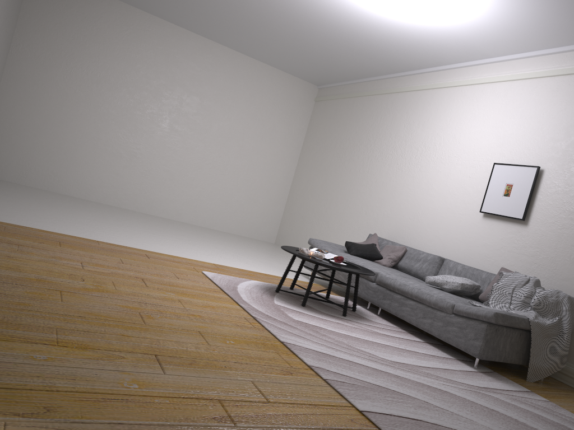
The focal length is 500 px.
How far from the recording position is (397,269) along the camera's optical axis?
6.06 m

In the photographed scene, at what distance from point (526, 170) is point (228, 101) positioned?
18.2 ft

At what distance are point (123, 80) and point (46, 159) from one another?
174cm

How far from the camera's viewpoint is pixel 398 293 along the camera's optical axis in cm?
479

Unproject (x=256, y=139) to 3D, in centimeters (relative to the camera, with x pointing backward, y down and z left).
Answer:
(-933, -144, 95)

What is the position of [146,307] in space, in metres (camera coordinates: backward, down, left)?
(-3.08, 0.57, 0.99)

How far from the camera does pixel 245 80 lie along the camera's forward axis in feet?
29.7

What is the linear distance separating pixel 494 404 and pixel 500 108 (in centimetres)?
374

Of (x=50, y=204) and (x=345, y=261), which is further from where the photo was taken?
(x=50, y=204)

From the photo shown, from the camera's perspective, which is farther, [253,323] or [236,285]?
[236,285]

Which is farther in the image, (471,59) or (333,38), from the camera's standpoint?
(333,38)

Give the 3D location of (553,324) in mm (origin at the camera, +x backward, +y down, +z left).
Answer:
(-4122, 905, -2048)

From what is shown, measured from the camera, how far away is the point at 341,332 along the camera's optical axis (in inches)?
151

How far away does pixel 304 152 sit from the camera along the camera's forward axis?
9671 mm

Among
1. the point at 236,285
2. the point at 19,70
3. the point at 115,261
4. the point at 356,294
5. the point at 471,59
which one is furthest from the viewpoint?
the point at 19,70

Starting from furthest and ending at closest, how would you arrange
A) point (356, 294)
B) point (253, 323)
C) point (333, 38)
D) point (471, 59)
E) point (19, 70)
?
point (19, 70)
point (333, 38)
point (471, 59)
point (356, 294)
point (253, 323)

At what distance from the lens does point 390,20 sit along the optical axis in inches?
225

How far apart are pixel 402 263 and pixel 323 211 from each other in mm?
2832

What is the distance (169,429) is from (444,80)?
602 cm

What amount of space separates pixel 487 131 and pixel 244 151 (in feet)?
15.6

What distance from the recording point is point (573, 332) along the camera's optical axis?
442 centimetres

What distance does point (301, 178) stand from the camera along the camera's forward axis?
9.51m

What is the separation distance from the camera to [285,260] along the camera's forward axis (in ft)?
25.0
